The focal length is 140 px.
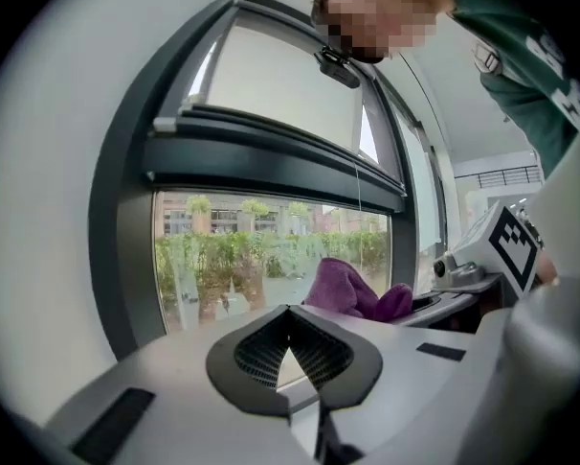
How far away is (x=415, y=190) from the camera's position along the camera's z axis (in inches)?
21.33

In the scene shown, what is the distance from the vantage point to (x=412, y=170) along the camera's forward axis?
544 mm

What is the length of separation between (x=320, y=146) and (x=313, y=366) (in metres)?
0.335

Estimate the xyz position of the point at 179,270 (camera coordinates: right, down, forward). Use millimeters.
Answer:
(-204, 70, 222)

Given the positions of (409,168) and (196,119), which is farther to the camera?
(409,168)

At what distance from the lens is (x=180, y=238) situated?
0.225m

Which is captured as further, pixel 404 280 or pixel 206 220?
pixel 404 280

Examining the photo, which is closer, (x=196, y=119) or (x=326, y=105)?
(x=196, y=119)

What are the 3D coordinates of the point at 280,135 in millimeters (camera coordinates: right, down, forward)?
(-15, -170, 227)

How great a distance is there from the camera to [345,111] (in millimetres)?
645

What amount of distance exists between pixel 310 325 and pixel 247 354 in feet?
0.128

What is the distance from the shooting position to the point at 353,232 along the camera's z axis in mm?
478

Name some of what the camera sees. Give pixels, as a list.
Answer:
- cloth (347, 288)
- glass (256, 261)

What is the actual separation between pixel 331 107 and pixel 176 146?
763 mm

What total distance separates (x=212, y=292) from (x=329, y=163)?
0.366 m

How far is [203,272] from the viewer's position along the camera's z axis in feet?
0.811

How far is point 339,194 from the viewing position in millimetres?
320

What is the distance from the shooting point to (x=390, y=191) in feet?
1.527
